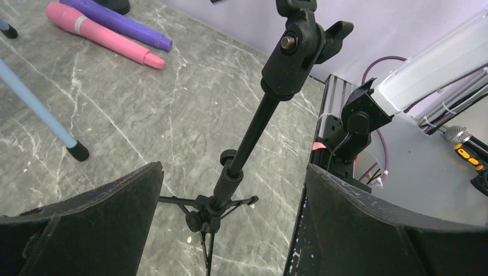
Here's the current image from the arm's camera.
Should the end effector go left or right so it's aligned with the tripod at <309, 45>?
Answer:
Right
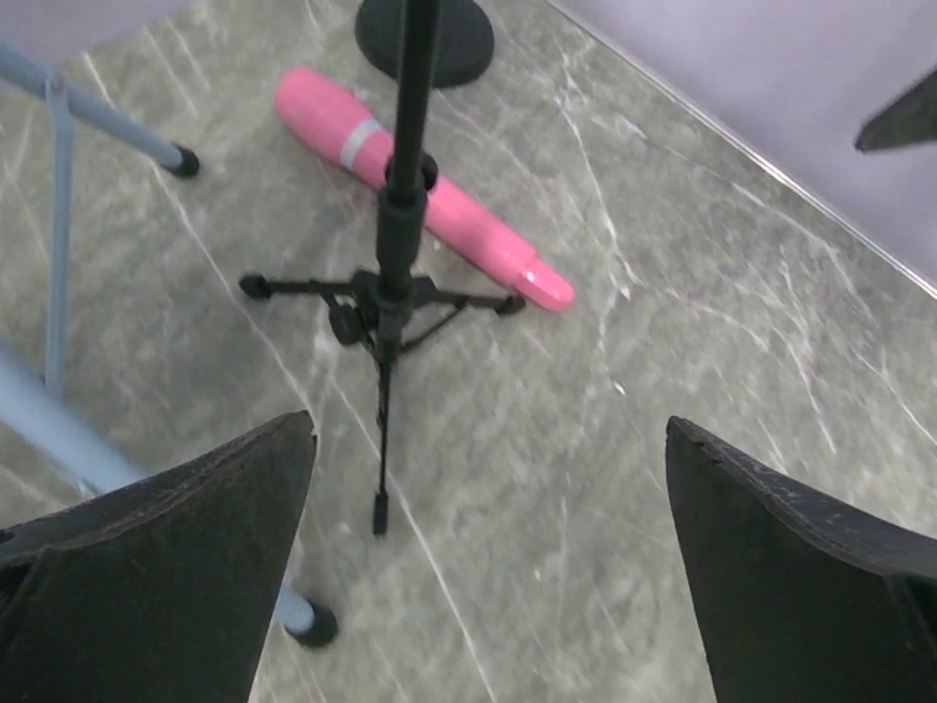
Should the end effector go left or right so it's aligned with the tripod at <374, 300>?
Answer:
Left
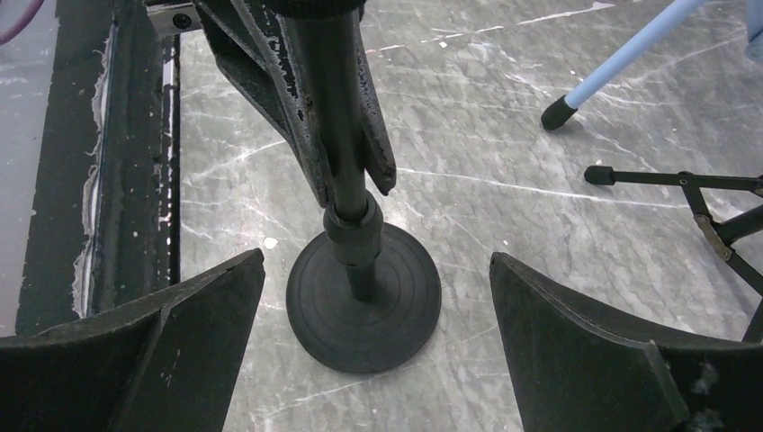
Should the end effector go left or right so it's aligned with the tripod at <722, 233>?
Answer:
Right
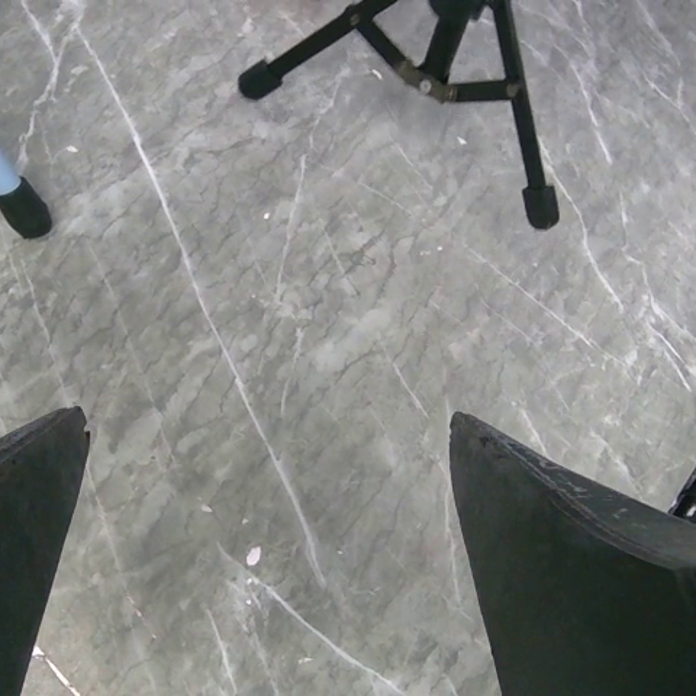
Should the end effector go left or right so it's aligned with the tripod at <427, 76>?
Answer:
Right
